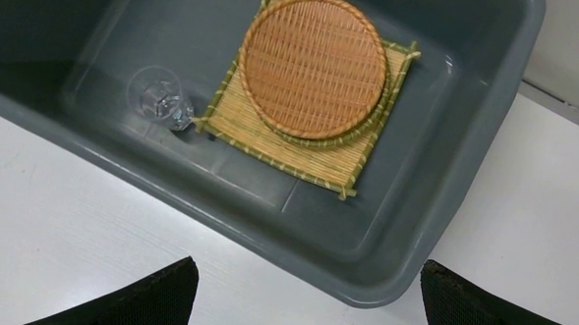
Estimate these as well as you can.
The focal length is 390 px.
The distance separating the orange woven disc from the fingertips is 0.39 m.
